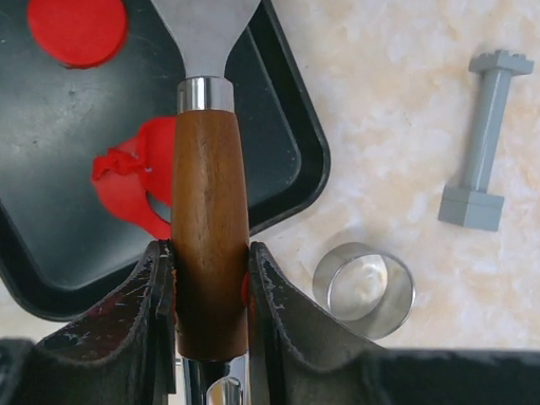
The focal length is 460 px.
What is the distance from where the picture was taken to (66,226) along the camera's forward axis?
313 millimetres

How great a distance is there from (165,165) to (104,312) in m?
0.24

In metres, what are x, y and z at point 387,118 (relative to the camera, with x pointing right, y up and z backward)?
(0.092, 0.067, -0.372)

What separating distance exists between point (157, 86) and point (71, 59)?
2.38 inches

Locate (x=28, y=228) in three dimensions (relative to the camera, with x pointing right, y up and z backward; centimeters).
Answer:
(-17.0, -1.9, -30.5)

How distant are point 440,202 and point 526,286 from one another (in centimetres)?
12.2

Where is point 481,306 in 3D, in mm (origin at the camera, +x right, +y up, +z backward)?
(185, -91, -423)

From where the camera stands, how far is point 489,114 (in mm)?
371

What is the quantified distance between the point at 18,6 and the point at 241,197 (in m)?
0.25

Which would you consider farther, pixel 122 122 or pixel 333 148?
pixel 333 148

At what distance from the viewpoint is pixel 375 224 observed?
38.2 cm

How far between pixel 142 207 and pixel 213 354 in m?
0.21

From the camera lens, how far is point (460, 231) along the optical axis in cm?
40.5

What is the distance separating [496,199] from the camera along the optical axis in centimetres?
37.1

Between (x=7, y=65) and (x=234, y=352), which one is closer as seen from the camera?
(x=234, y=352)

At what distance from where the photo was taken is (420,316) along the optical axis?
15.99 inches

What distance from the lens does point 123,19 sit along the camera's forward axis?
0.30 m

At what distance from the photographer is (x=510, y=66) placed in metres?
0.36

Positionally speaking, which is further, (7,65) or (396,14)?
(396,14)

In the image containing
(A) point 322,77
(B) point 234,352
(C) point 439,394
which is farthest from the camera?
(A) point 322,77

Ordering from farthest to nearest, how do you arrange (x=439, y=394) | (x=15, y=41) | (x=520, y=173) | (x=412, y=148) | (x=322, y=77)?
(x=520, y=173), (x=412, y=148), (x=322, y=77), (x=15, y=41), (x=439, y=394)

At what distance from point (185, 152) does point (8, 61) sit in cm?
22.5

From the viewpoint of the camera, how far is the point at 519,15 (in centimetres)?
39.2
